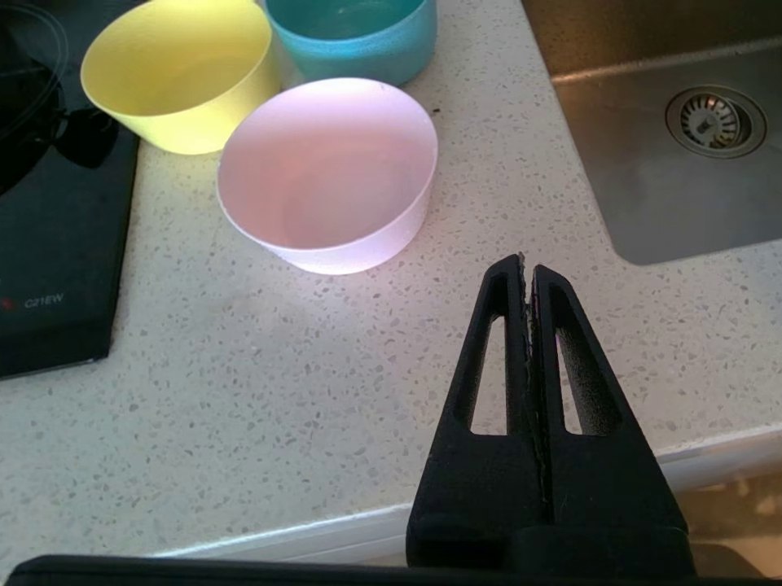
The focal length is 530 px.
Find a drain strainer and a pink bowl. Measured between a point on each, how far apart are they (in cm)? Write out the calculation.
Drain strainer: pixel (716, 119), depth ≈ 64.8 cm
Pink bowl: pixel (332, 151), depth ≈ 32.4 cm
Gap in the image plane ≈ 41.0 cm
Depth gap = 64.8 − 32.4 = 32.4 cm
Distance = √(gap in the image plane² + depth gap²) = √(41.0² + 32.4²) = 52.3 cm
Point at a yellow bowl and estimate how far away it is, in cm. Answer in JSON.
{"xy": [180, 74], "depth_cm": 37.2}
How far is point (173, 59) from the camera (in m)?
0.37
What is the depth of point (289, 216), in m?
0.31
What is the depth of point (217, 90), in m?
0.37
